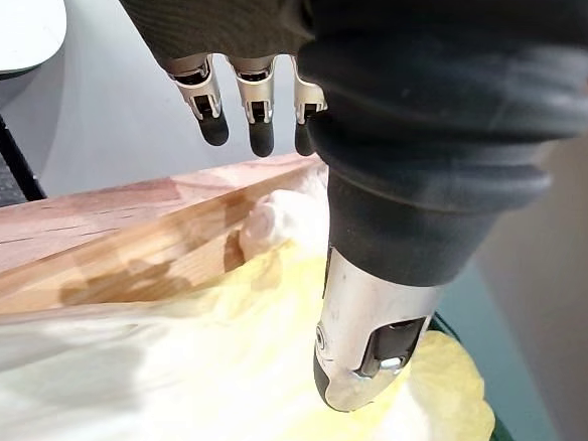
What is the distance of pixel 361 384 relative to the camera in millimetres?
86

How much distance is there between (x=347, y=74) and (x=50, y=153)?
2.691ft

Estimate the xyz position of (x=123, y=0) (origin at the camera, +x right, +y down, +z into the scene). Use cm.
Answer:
(-4.4, -5.7, 8.0)

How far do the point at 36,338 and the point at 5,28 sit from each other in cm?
62.8

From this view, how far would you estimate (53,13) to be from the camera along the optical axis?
0.54 meters

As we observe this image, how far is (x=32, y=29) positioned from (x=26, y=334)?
2.187 ft

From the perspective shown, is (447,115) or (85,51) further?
(85,51)

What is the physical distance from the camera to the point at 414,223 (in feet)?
0.20

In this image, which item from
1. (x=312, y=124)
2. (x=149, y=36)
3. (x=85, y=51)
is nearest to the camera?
(x=312, y=124)

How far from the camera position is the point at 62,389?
0.247 feet

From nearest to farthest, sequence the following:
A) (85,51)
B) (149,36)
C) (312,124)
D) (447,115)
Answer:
1. (447,115)
2. (312,124)
3. (149,36)
4. (85,51)

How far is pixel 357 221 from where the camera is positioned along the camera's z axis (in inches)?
2.68

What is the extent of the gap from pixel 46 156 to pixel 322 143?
0.82 m

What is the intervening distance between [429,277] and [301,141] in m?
0.12

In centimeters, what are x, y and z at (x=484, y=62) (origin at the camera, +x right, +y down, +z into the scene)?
(2.9, -2.4, 4.7)

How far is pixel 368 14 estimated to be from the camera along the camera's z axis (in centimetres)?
5.3

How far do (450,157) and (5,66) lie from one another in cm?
69.1

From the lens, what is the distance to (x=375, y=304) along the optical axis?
0.07 m

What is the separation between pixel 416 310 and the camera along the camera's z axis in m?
0.08

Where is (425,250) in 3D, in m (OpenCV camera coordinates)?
(0.028, 0.006, 0.064)

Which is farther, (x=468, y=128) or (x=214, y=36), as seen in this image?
(x=214, y=36)

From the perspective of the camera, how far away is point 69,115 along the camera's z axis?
648mm
